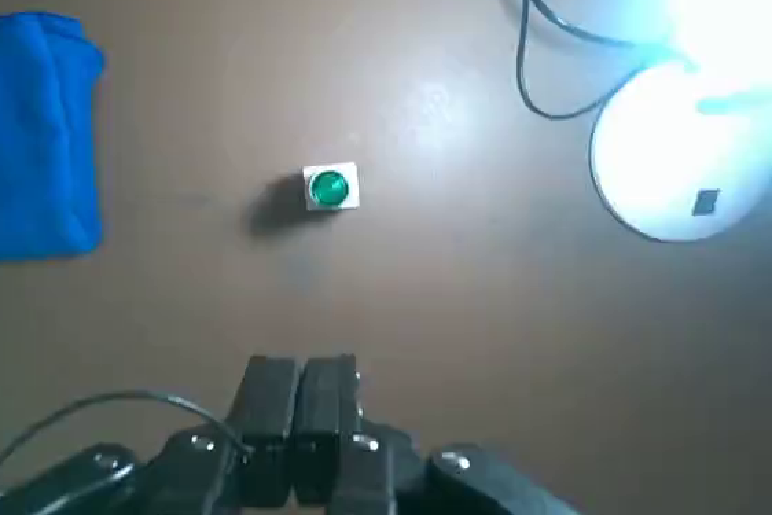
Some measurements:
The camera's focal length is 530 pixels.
The real width of the green button seen at (327,186) is roughly 2.3cm.
Looking through the camera, the green button seen at (327,186) is about 33.1cm away.
